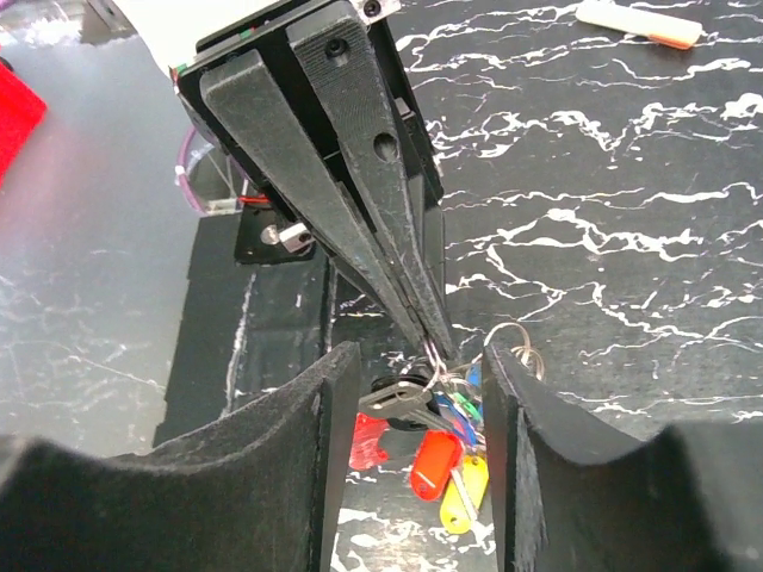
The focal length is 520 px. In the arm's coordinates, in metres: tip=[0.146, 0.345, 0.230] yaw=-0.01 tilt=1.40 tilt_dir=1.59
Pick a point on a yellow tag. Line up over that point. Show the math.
Yellow tag: pixel (457, 521)
Spot straight below the gripper: (443, 406)
Offset right in the picture ~ -0.013 m, after correcting for the viewing angle (in raw pixels, the point is right of the landing spot)
Offset up in the picture ~ -0.024 m
Picture right, in the arm's axes = (cos(yaw), sin(yaw)) = (cos(-0.01), sin(-0.01)) = (1.000, -0.010)
Picture up, in the arm's axes = (-sin(yaw), cos(yaw)) = (0.010, 1.000)
Move = offset right * picture right + offset up * picture up = -0.013 * (1.000, -0.010) + (-0.024) * (0.010, 1.000) = (-0.013, -0.024) m
New position = tip + move = (0.146, 0.345) + (-0.013, -0.024) = (0.133, 0.321) m
Length of the move = sqrt((-0.013)**2 + (-0.024)**2) = 0.027 m
Already lined up (within 0.02 m)? 0.027 >= 0.02, so no
